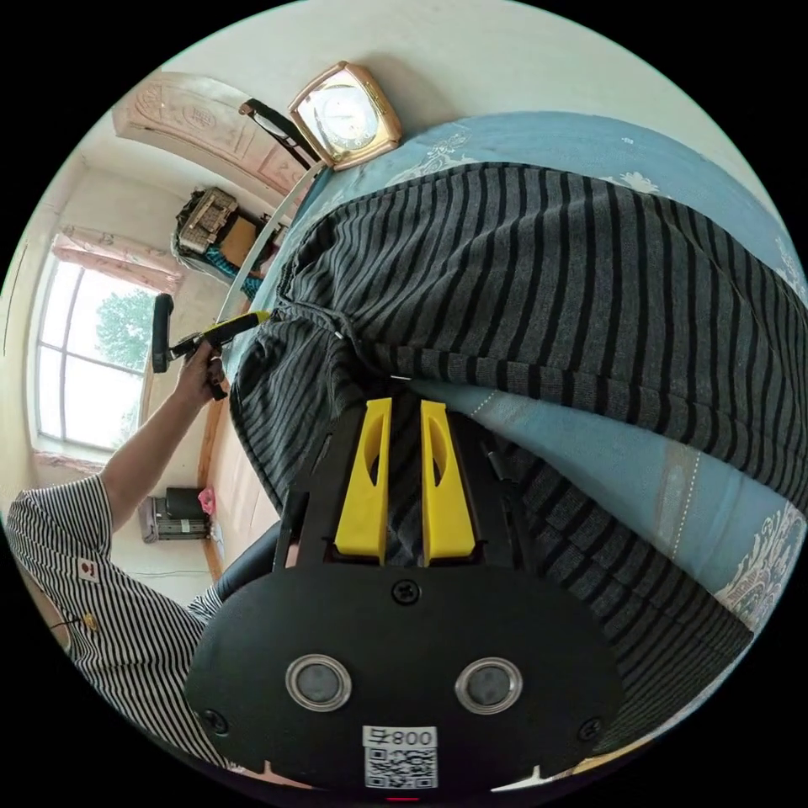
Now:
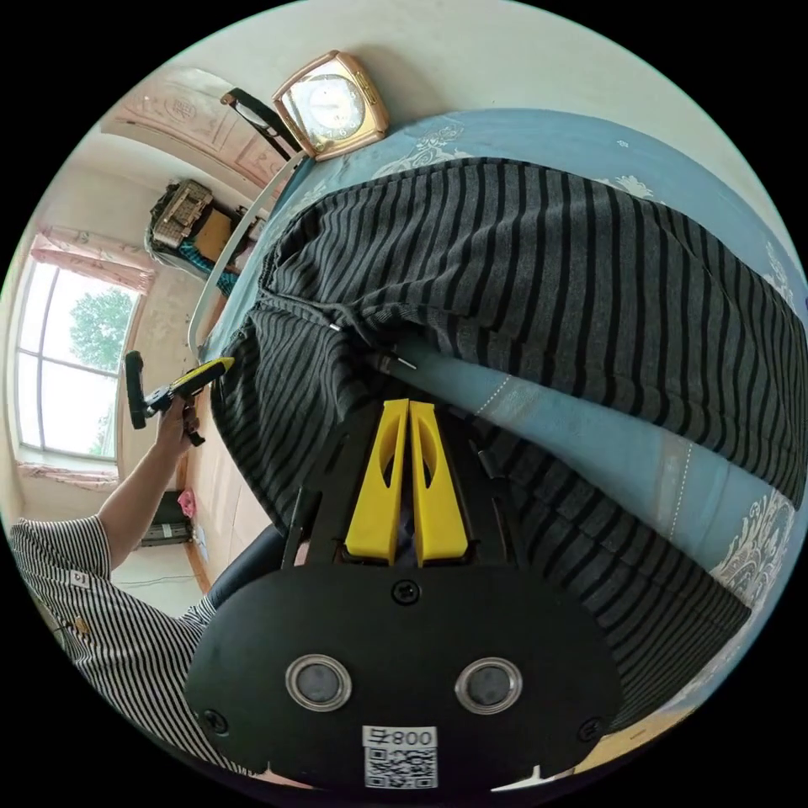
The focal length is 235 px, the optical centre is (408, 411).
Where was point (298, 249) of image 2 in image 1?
[315, 258]
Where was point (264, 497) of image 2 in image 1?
[273, 492]
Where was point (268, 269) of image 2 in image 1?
[286, 278]
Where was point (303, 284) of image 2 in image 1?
[318, 291]
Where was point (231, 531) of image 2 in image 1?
[248, 530]
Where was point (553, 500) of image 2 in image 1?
[542, 508]
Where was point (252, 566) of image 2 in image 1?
[257, 563]
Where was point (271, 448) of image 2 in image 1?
[282, 446]
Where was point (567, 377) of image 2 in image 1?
[558, 383]
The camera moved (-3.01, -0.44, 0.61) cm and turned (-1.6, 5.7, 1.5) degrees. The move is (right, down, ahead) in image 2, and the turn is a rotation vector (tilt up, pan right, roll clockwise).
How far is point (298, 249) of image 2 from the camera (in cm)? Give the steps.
Same point in image 1: (315, 258)
Lens distortion: too large to triangulate
Depth ≈ 41.2 cm
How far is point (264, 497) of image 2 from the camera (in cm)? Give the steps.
Same point in image 1: (273, 492)
Lens distortion: too large to triangulate
Depth ≈ 33.8 cm
